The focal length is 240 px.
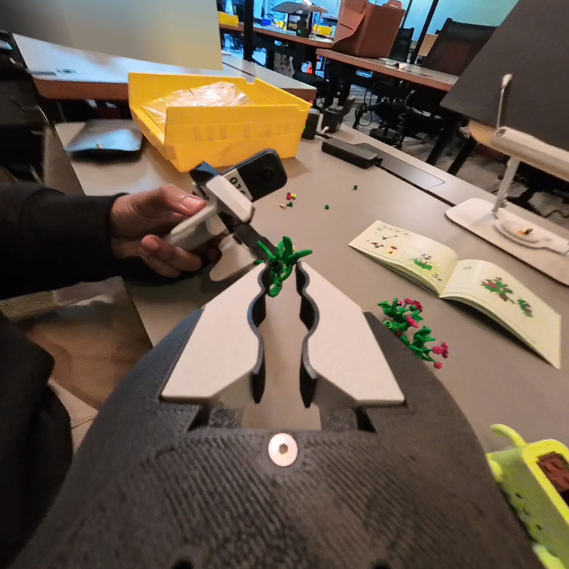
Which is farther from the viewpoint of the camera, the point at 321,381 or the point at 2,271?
the point at 2,271

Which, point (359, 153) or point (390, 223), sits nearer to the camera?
point (390, 223)

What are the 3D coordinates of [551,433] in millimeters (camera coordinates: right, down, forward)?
(236, 132, 211)

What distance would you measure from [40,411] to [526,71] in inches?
26.97

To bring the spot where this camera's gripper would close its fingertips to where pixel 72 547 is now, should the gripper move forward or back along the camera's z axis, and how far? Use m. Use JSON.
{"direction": "back", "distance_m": 0.114}

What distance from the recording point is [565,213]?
6.113 ft

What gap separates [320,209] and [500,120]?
301 mm

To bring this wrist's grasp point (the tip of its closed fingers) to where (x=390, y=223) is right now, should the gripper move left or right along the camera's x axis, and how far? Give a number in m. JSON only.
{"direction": "right", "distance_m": 0.183}

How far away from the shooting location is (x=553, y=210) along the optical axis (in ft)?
6.653

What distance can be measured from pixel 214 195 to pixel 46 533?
0.555 feet

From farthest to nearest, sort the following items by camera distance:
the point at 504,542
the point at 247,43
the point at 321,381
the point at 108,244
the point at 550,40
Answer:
the point at 247,43
the point at 550,40
the point at 108,244
the point at 321,381
the point at 504,542

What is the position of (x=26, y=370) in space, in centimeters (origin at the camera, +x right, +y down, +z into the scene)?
(-18.9, 6.3, 17.5)

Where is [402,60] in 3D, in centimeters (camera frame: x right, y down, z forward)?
(150.7, -284.9, 303.8)

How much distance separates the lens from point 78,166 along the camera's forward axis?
0.392 m

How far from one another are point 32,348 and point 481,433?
0.378 m

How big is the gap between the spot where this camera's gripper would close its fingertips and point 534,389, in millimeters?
289

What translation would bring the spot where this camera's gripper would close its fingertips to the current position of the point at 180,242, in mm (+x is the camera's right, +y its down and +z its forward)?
(-99, -25, 75)

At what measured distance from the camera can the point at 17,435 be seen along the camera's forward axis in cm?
14.7

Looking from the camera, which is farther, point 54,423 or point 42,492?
point 54,423

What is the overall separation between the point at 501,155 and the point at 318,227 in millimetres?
4196

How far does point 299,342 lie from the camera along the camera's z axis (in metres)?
0.237

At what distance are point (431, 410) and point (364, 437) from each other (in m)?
0.022

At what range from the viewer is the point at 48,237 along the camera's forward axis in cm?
21.8

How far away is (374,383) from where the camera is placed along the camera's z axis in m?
0.067

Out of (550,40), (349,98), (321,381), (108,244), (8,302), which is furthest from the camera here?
(349,98)

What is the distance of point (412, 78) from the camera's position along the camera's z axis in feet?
4.791

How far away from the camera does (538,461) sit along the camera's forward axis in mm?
158
